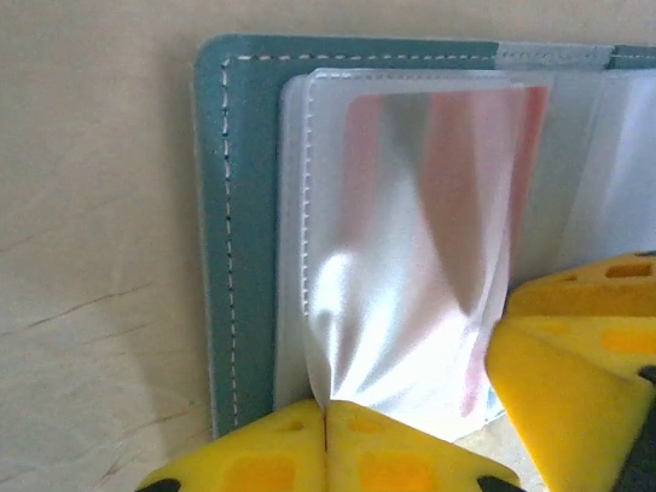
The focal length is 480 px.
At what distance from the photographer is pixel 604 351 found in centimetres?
8.4

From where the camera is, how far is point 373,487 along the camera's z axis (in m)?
0.070

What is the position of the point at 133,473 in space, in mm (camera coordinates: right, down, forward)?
(-34, 40, 82)

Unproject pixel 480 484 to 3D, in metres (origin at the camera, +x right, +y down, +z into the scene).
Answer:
(0.020, 0.031, 0.061)

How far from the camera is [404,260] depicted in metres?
0.098

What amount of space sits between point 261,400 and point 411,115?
2.36 inches

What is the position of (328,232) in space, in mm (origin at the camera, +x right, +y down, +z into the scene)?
(0, -2, 85)

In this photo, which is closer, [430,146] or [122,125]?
[122,125]

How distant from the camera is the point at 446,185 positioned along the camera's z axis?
0.098 meters

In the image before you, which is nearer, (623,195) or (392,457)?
(392,457)

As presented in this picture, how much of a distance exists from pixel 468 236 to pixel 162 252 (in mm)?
67

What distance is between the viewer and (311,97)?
74 mm

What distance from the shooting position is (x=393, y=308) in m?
0.101

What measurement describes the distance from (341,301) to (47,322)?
4.9cm

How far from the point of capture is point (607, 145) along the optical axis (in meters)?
0.130

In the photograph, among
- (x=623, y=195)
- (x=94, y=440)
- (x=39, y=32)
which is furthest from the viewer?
(x=623, y=195)

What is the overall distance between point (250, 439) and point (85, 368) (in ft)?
0.090

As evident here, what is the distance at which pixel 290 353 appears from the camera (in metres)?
0.089

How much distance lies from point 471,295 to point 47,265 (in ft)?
0.297

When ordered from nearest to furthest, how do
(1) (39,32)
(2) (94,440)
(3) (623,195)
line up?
(1) (39,32) → (2) (94,440) → (3) (623,195)

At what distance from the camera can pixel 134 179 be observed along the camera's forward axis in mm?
65

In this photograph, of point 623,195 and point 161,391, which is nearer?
point 161,391

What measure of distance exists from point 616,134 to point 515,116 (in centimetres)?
4.8
